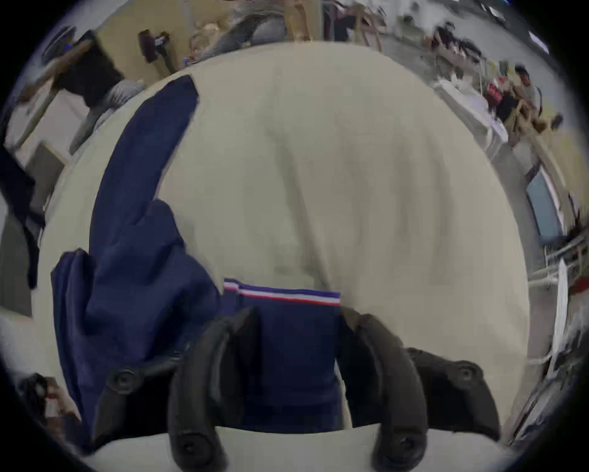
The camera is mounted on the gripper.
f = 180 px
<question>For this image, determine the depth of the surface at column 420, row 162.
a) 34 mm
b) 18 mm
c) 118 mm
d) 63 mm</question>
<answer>c) 118 mm</answer>
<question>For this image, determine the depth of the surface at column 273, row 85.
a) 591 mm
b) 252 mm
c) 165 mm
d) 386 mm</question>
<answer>c) 165 mm</answer>
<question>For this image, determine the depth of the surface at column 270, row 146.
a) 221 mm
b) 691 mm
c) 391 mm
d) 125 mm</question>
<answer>d) 125 mm</answer>
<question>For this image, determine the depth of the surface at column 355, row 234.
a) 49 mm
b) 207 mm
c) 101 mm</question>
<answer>c) 101 mm</answer>
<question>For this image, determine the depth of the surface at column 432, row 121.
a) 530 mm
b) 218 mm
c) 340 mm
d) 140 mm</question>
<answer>d) 140 mm</answer>
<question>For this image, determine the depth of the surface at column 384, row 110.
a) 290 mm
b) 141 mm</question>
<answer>b) 141 mm</answer>
